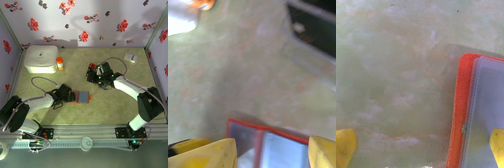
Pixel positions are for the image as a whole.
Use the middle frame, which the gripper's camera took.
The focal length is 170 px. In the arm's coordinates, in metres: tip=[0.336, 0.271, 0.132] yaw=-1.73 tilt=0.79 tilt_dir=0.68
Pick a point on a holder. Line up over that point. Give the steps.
Holder: at (281, 156)
Going straight down, the gripper lands at: (334, 116)
Offset right in the picture ≈ -0.071 m
Offset up in the picture ≈ -0.058 m
Picture right, in the arm's axes = (cos(yaw), sin(yaw)) = (cos(-1.73), sin(-1.73)) = (-0.159, -0.987)
Picture up, in the arm's axes = (-sin(yaw), cos(yaw)) = (0.987, -0.159)
Move = offset right × picture right + offset up × picture up = -0.071 × (-0.159, -0.987) + (-0.058) × (0.987, -0.159) = (-0.046, 0.079) m
New position = tip + move = (0.336, 0.271) + (-0.046, 0.079) = (0.290, 0.350) m
Length of the move = √((-0.046)² + 0.079²) = 0.091 m
Lined up before moving (within 0.02 m)? 0.091 ≥ 0.02, so no
